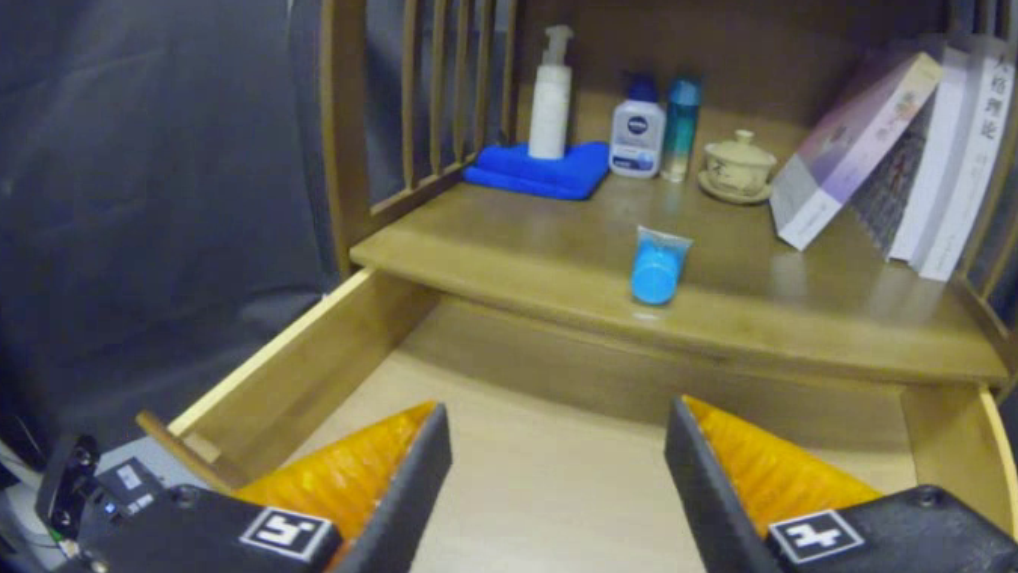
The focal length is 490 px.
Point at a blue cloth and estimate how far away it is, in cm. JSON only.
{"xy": [560, 178], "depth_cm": 50.9}
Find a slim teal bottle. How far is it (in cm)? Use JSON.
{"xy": [680, 130], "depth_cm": 56.2}
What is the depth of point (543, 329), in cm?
46.5
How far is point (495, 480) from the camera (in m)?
0.294
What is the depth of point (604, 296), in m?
0.335
